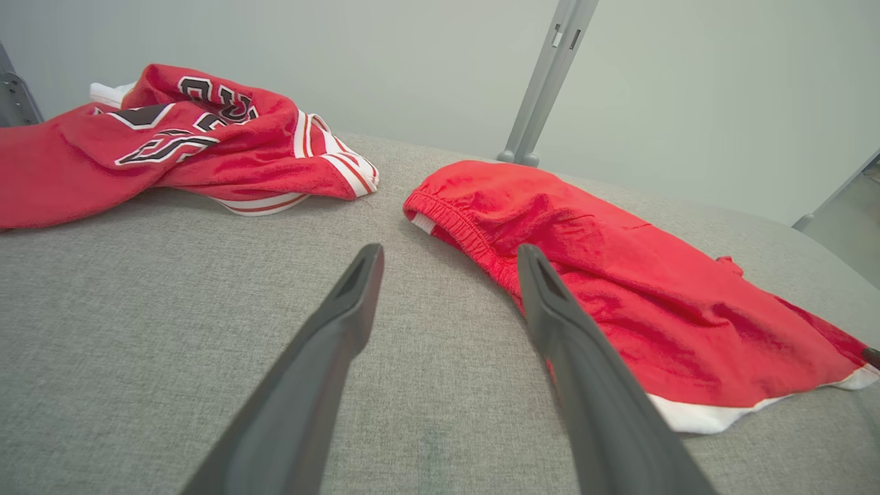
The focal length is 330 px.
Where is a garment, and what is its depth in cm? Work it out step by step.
Pixel: (725, 349)
Edges: (436, 172), (783, 396)
Size in pixels = sqrt((783 - 436)^2 + (396 - 172)^2) = 413 px
Actual size ≈ 28.4 cm
Distance = focal length * actual size / size in pixels = 330 * 28.4 / 413 = 22.7 cm
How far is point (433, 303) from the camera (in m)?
0.217
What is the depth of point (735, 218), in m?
0.453
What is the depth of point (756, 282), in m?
0.325
